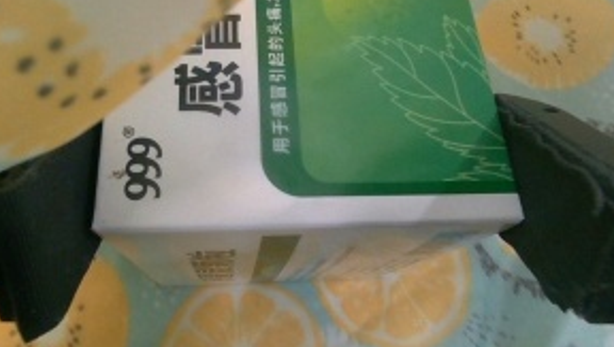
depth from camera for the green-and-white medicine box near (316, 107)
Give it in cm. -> ~7.6cm
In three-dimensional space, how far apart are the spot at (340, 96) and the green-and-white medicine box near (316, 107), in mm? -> ~5mm
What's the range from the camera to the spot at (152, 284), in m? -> ~0.141m
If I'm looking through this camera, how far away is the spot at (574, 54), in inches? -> ~7.1in
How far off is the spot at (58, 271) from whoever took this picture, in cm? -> ~6.6cm
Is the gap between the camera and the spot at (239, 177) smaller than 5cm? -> no
